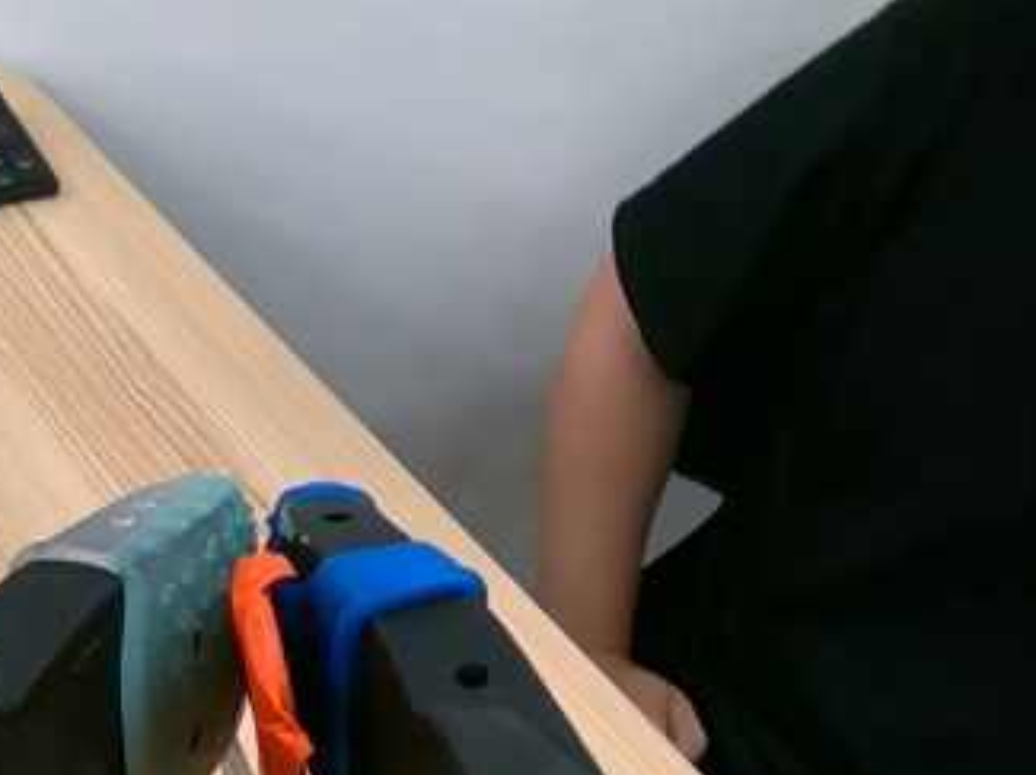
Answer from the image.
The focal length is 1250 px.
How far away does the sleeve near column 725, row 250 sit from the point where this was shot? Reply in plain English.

The camera is separated from the sleeve near column 725, row 250 by 0.683 metres.

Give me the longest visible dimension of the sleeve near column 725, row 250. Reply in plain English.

Based on the photo, the length of the sleeve near column 725, row 250 is estimated at 0.191 metres.

